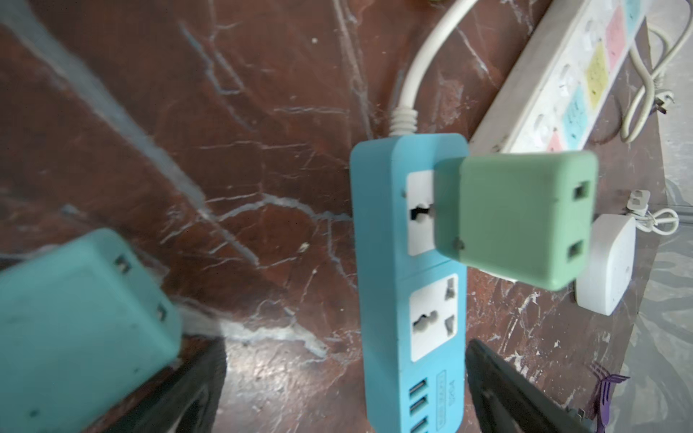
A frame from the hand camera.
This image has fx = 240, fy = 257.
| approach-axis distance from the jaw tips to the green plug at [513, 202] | 0.4 in |
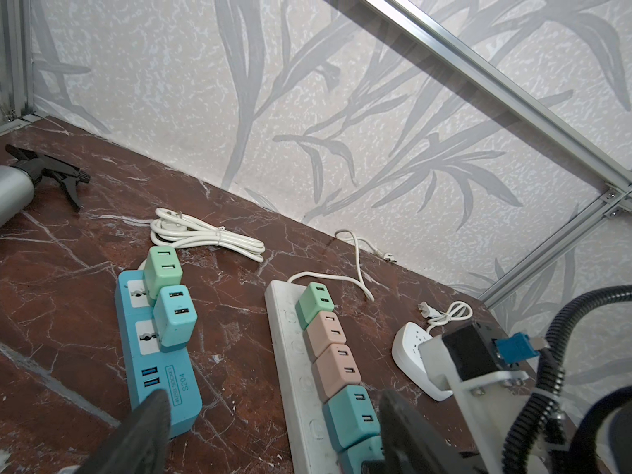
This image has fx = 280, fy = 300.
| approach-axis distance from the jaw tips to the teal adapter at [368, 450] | 3.1 in |
